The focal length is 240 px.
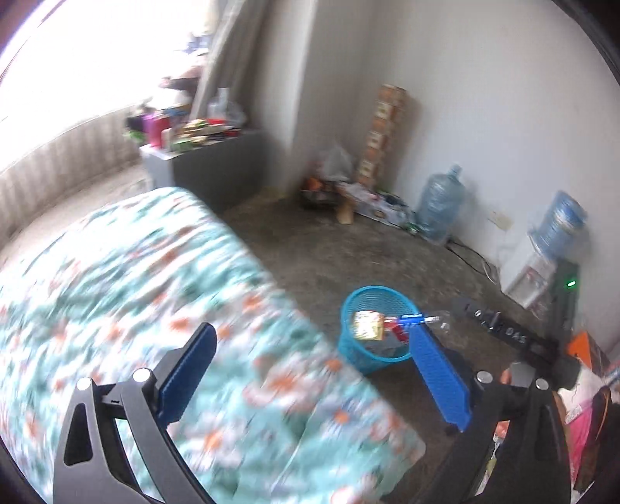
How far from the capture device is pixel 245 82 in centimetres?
108.1

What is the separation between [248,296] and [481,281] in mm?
1415

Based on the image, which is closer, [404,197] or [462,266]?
[462,266]

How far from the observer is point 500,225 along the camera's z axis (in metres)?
1.176

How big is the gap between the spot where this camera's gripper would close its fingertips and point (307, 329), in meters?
0.153

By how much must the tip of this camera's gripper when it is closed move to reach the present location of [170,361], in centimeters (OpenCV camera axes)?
(-5.3, 0.3, -5.7)

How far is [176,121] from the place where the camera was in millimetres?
854

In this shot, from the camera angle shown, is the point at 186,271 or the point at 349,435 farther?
the point at 186,271

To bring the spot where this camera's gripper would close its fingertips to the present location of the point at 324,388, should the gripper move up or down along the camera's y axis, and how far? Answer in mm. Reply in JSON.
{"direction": "down", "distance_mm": 99}

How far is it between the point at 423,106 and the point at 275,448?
1.665 meters

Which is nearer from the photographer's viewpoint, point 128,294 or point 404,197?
point 128,294

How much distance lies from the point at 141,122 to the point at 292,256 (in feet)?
4.377

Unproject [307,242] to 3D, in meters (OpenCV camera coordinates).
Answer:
(-0.014, -0.089, 1.142)

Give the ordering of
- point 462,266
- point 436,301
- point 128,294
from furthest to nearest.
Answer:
point 462,266 > point 436,301 > point 128,294

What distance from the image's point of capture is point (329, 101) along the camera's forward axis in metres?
1.197

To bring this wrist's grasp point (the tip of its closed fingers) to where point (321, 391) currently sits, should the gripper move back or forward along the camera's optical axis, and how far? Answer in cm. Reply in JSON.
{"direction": "forward", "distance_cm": 9.1}

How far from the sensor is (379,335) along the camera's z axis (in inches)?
23.16

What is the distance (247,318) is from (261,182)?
125.4 cm

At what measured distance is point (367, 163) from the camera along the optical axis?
4.495 ft

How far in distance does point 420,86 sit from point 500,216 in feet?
3.154

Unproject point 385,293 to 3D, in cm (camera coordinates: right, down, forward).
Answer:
(23.4, 10.1, 71.8)

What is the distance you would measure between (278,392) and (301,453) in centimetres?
6.9

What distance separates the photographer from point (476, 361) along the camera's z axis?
787 millimetres

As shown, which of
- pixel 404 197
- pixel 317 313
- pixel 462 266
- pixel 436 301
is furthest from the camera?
pixel 404 197

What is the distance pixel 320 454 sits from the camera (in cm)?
17.5

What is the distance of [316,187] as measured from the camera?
1305mm

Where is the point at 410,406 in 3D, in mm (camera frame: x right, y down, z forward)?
(340, 492, 647)
